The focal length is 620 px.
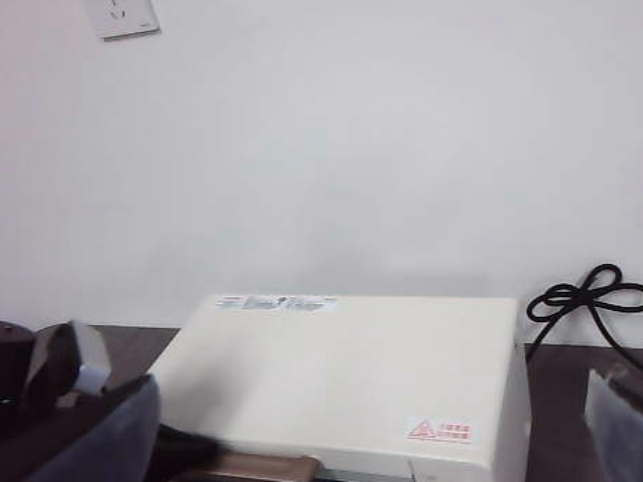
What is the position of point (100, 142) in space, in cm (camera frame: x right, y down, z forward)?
(-30.7, -13.7, 92.2)

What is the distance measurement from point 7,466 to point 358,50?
26.82 inches

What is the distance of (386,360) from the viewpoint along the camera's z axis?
576 mm

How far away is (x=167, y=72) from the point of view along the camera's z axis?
825 mm

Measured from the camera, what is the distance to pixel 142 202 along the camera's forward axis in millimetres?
953

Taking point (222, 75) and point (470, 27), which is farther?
point (222, 75)

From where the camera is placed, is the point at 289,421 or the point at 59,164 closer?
the point at 289,421

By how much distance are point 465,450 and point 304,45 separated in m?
0.492

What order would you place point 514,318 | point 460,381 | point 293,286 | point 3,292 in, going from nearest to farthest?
point 460,381 < point 514,318 < point 293,286 < point 3,292

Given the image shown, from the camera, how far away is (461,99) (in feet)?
2.307

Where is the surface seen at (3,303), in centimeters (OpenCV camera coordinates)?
(-56.9, 11.4, 118.9)

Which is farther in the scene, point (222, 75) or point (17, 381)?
point (222, 75)

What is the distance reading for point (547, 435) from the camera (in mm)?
697

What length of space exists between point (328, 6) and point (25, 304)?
798 mm

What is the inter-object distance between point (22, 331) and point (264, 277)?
507mm

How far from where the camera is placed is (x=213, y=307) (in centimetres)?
72.7

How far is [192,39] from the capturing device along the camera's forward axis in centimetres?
79.0

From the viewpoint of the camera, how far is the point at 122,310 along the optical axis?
43.02 inches

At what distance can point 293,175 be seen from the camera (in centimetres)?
83.6

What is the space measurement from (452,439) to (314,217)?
1.442 ft

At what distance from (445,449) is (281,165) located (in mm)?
472

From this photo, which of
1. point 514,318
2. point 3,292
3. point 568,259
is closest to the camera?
point 514,318

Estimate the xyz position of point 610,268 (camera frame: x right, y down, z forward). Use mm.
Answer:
(353, 33, 737)
